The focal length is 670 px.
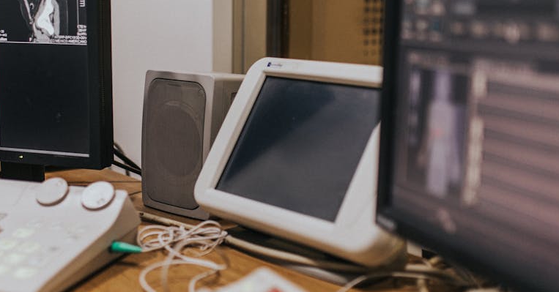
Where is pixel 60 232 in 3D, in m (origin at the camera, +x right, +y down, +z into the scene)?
(-0.26, 0.10, 0.78)

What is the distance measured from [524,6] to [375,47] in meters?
1.38

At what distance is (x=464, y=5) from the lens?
559 mm

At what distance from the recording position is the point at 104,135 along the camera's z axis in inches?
37.6

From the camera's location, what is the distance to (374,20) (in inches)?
72.5

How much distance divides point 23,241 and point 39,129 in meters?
0.27

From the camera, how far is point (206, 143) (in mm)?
990

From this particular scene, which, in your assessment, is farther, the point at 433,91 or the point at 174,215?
the point at 174,215

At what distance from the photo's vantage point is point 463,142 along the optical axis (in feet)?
1.88

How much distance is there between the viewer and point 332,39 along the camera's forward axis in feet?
5.79

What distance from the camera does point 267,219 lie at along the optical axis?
0.83 meters

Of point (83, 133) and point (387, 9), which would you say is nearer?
point (387, 9)

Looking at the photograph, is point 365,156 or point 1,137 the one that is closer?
point 365,156

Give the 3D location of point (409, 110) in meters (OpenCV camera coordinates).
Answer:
(0.12, -0.03, 0.64)

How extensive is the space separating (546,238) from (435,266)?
0.30 meters

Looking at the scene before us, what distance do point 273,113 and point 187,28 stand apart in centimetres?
68

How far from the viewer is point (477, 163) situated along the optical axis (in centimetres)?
56

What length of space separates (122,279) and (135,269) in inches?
1.2

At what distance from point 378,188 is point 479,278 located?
0.17 m

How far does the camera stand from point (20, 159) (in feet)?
3.25

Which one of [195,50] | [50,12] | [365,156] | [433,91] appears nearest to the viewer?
[433,91]

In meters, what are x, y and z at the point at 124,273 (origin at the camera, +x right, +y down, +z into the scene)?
(-0.18, 0.15, 0.78)

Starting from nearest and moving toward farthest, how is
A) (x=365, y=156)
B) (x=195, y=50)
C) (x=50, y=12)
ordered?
(x=365, y=156) < (x=50, y=12) < (x=195, y=50)
